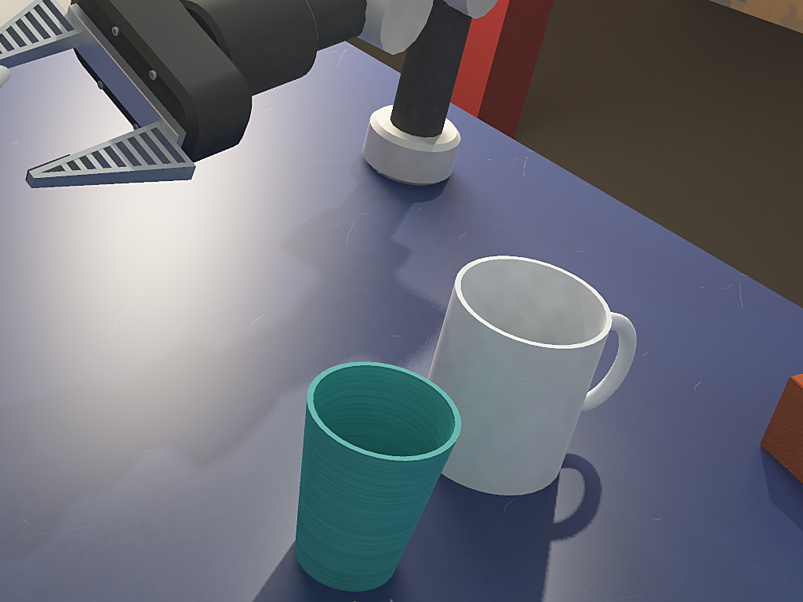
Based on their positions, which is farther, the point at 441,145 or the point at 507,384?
the point at 441,145

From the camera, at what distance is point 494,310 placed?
880 mm

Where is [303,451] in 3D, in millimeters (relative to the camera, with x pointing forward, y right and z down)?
(733, -47, 73)

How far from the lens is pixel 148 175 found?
77.7 cm

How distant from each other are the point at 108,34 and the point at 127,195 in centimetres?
23.2

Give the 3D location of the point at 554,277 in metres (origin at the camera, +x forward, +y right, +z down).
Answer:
(0.865, 0.088, -0.014)

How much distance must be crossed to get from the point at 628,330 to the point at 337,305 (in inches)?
7.93

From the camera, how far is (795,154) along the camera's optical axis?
9.521 ft

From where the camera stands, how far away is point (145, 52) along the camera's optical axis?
79.3 cm

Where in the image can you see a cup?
[363,487]

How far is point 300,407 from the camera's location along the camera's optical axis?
87.3 cm

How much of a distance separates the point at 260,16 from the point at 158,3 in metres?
0.056

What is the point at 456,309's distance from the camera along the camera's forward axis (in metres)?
0.816

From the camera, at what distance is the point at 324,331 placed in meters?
0.943

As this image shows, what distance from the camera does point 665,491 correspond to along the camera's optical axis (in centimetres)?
88.2

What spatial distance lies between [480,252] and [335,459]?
387mm

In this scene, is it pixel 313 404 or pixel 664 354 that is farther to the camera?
pixel 664 354
